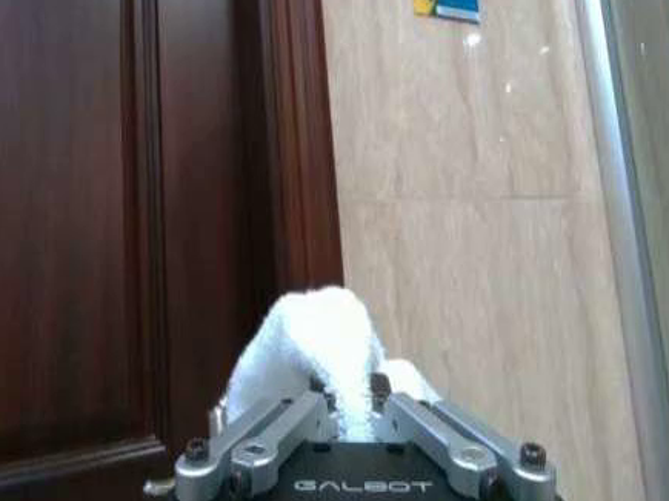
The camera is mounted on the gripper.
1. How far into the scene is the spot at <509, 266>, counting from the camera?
approx. 73.3cm
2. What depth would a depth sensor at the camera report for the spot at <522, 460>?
approx. 13.3cm
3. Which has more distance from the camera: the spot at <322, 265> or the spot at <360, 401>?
the spot at <322, 265>
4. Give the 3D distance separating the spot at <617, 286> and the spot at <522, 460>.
approx. 78.6cm
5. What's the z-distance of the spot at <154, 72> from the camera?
approx. 66.6cm
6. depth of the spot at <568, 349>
approx. 75.6cm
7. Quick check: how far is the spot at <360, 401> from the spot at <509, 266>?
approx. 60.1cm
